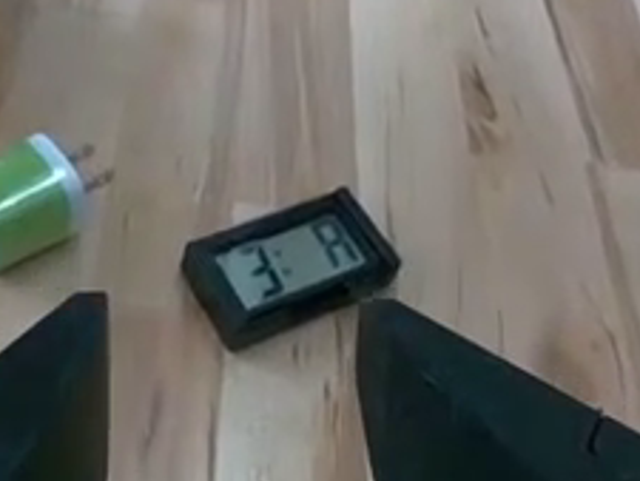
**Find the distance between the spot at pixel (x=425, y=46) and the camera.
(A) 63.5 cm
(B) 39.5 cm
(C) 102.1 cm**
(B) 39.5 cm

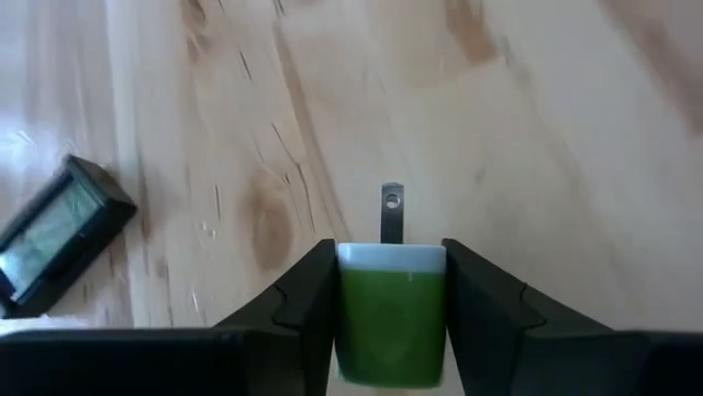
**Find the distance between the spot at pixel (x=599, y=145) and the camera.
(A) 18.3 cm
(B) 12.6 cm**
(B) 12.6 cm

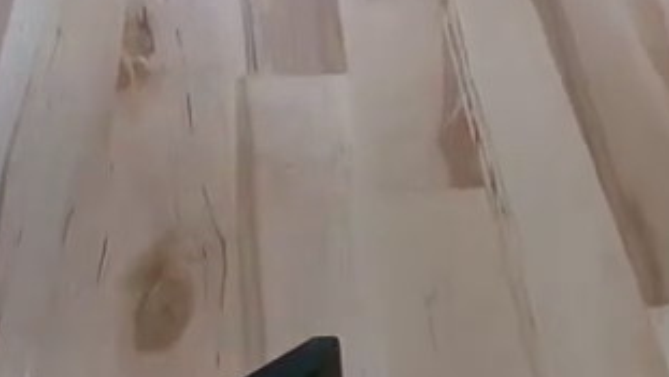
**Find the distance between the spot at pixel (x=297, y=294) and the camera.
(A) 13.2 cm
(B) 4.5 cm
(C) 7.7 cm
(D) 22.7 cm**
(D) 22.7 cm

